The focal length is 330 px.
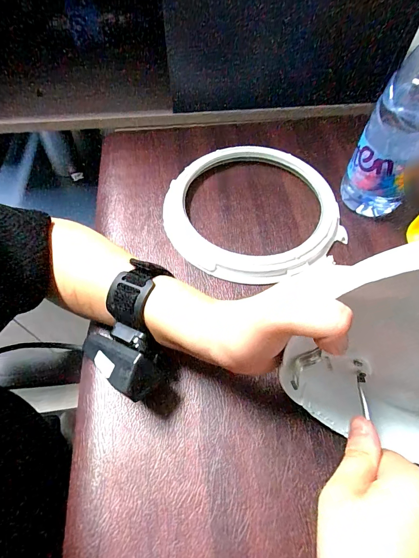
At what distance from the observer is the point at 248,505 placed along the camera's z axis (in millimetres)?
243

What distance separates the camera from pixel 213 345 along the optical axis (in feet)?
0.666

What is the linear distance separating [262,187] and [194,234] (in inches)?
4.66

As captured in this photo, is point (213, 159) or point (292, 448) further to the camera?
point (213, 159)

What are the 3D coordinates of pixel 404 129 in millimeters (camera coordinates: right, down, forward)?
(185, -142, 309)

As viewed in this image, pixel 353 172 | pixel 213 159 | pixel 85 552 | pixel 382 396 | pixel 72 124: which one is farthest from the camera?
pixel 72 124

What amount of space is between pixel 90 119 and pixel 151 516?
1.570 feet

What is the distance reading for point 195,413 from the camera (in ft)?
0.905

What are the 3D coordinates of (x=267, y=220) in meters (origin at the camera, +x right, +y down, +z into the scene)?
(0.070, -0.070, 0.391)

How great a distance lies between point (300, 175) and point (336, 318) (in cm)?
30.9

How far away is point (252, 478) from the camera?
25.2cm

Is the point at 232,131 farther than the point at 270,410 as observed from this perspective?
Yes

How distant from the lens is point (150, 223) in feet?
1.257

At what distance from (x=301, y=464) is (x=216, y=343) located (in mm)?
138

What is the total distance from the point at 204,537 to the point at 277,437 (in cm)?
8.8

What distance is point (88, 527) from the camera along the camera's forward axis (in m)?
0.235

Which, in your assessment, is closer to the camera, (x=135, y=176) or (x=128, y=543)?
(x=128, y=543)

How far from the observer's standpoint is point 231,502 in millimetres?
244

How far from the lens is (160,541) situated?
0.761 ft

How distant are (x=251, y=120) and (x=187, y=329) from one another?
1.323ft

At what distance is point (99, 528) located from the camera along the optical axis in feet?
0.768

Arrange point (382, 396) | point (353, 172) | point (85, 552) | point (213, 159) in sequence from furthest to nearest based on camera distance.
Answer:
point (213, 159), point (353, 172), point (382, 396), point (85, 552)

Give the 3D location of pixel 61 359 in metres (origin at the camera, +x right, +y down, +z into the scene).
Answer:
(-0.191, 0.104, 0.421)
